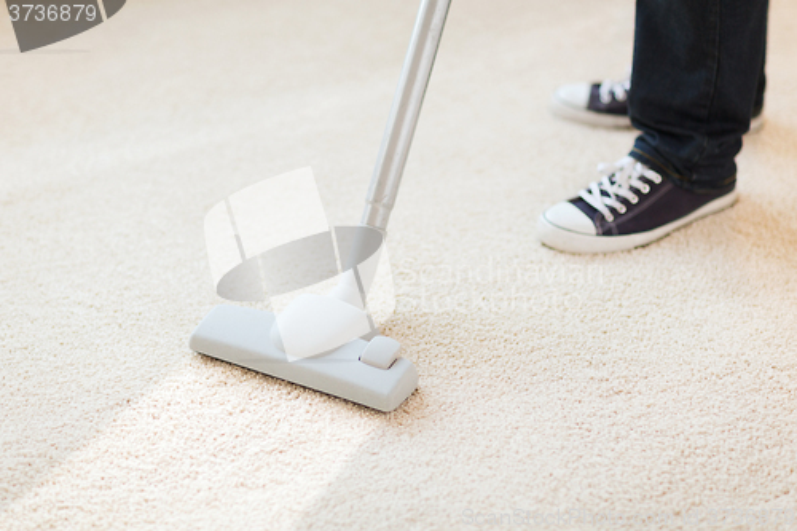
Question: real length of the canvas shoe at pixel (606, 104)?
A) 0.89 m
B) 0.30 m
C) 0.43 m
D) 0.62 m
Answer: B

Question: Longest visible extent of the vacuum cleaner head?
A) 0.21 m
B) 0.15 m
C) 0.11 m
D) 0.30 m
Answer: A

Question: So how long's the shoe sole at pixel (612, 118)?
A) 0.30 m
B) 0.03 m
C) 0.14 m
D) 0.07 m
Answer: A

